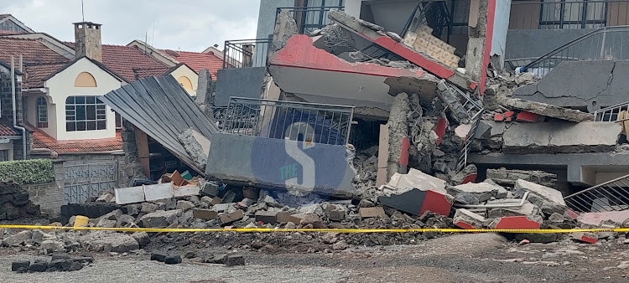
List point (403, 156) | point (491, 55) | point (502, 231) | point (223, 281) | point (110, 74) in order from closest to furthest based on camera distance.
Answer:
point (223, 281), point (502, 231), point (403, 156), point (491, 55), point (110, 74)

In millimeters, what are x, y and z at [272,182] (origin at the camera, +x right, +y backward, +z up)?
(-718, -13828, -718)

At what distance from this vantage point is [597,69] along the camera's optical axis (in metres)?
15.7

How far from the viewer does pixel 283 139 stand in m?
13.9

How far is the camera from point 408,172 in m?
14.5

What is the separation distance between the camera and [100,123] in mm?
30328

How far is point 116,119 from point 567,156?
2158 cm

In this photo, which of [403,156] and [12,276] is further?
[403,156]

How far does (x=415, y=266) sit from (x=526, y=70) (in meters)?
9.68

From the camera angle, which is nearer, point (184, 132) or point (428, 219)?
point (428, 219)

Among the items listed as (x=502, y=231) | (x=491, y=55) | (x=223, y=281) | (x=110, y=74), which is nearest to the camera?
(x=223, y=281)

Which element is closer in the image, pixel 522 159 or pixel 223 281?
pixel 223 281

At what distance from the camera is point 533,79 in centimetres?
1662

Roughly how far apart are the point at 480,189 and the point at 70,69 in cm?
2014

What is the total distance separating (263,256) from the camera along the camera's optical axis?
10.7 m

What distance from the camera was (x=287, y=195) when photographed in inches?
547

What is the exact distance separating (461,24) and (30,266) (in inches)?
471

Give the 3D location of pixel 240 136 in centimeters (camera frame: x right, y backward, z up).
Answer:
(-132, -1419, 10)

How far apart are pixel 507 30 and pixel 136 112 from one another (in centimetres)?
866

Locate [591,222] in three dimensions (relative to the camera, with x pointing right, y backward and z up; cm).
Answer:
(409, -1180, -120)

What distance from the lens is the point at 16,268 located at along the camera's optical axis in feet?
31.8

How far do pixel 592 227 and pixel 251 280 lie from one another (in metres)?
5.48

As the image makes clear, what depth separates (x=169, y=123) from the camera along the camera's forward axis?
1681 centimetres
